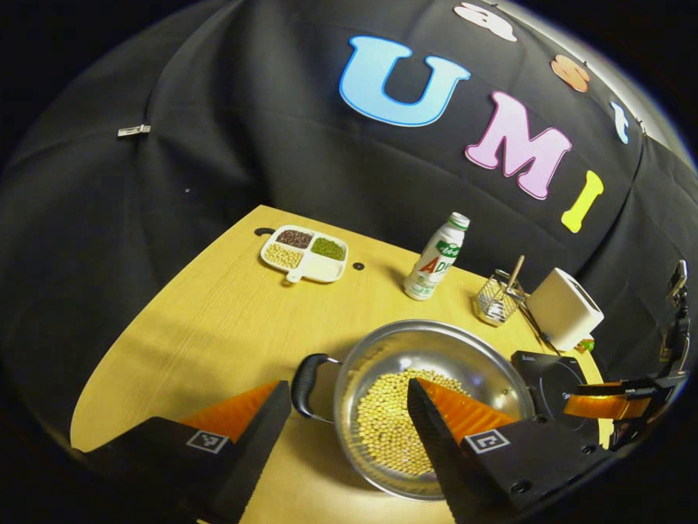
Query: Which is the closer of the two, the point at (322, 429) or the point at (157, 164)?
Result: Going with the point at (322, 429).
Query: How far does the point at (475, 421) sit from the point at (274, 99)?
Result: The distance is about 712 millimetres.
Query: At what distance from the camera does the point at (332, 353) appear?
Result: 312 millimetres from the camera.
